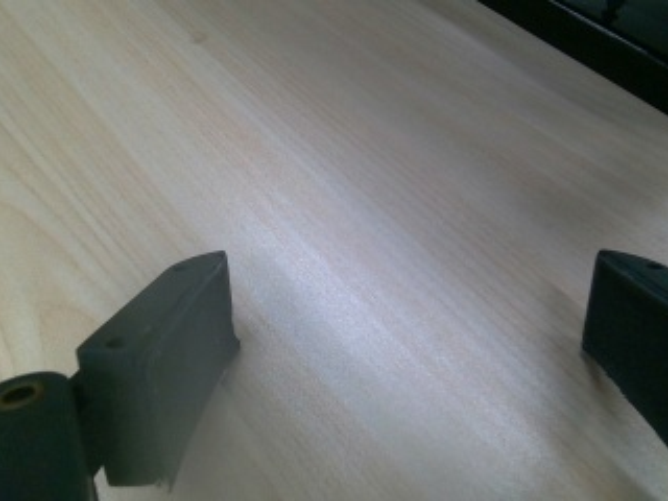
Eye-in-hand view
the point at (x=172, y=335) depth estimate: 0.068 meters
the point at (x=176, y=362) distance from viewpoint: 0.069 meters
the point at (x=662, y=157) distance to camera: 0.119 meters
